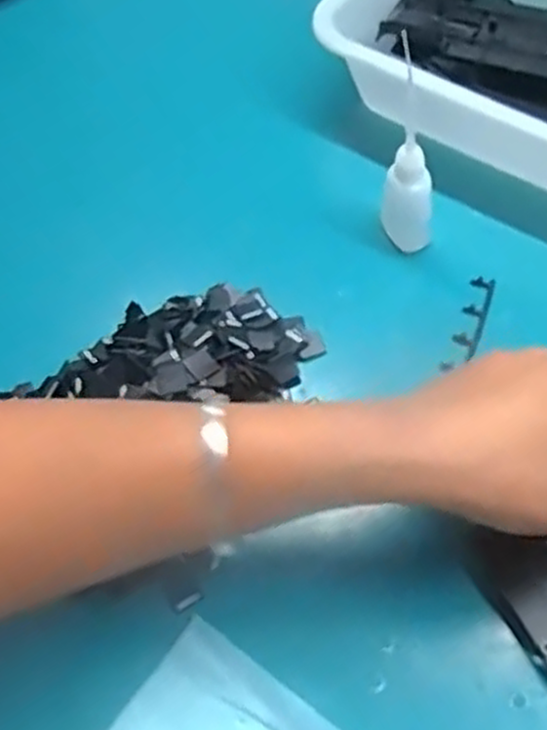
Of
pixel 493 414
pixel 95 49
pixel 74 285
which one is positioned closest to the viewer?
pixel 493 414

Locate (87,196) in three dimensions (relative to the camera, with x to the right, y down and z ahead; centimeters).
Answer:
(-17.0, -15.8, 74.1)

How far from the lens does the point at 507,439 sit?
10.93 inches

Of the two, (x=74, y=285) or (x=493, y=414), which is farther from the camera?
(x=74, y=285)

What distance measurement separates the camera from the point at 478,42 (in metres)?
0.48

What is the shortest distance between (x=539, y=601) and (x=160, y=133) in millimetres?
545

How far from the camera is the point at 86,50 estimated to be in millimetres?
655

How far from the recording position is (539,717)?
310 millimetres

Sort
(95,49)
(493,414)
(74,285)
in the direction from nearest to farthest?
(493,414) → (95,49) → (74,285)

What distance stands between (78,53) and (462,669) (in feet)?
1.85

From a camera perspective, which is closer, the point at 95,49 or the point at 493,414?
the point at 493,414

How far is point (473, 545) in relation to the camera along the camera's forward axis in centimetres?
34.6

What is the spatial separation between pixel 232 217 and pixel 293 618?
50.2 cm

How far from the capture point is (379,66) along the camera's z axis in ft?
1.46

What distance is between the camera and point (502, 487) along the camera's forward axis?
0.28m

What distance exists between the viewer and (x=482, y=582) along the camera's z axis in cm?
33.8

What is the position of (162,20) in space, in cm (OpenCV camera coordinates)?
(-9.3, -29.9, 67.7)

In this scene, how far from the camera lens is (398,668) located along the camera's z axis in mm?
327

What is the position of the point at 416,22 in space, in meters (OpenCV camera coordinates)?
(0.094, -0.220, 0.482)

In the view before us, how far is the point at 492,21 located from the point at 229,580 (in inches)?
15.08

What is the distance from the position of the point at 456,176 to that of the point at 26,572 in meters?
0.32

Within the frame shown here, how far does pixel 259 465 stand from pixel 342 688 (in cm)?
12.1
